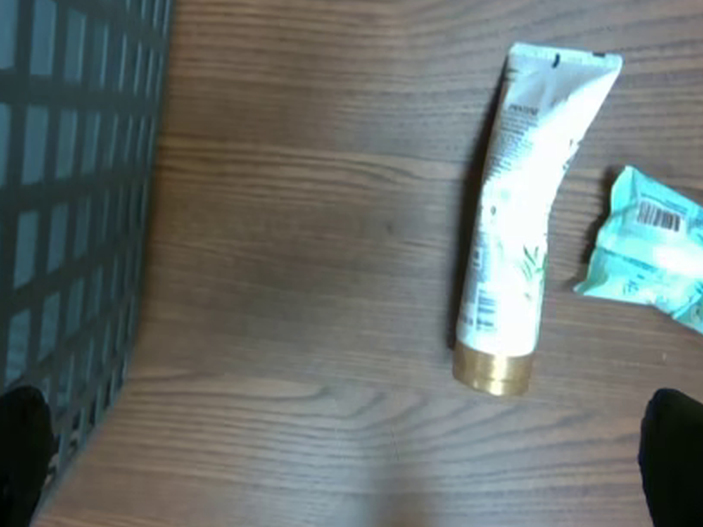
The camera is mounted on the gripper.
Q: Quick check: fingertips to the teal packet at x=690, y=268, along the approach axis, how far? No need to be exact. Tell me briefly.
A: The axial distance from the jaws to the teal packet at x=690, y=268 is 21 cm.
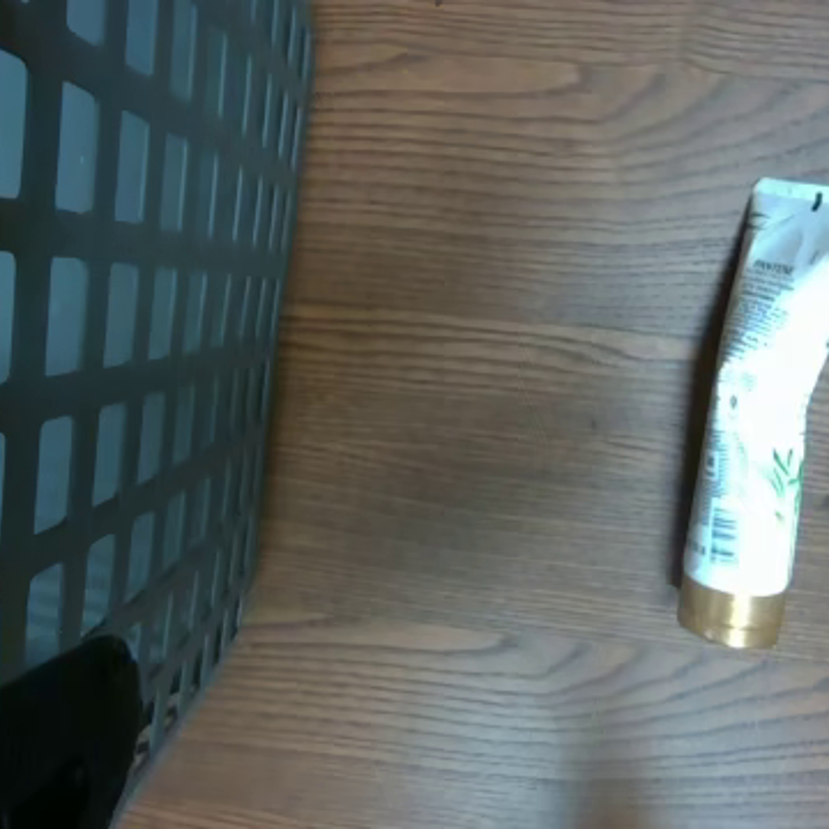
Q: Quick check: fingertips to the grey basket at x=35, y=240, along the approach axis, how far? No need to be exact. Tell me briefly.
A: The axial distance from the jaws to the grey basket at x=35, y=240 is 8 cm.
